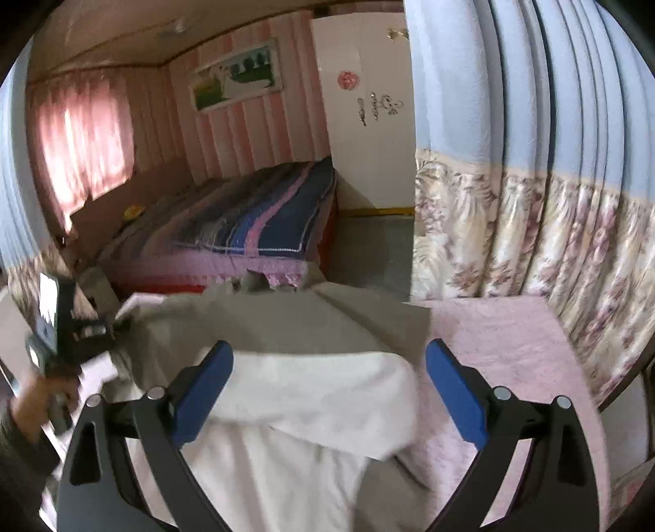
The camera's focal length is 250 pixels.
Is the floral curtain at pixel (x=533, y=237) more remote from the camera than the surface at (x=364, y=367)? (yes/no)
Yes
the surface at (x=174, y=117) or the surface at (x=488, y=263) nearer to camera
The surface at (x=488, y=263)
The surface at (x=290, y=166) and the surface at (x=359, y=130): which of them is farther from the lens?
The surface at (x=290, y=166)
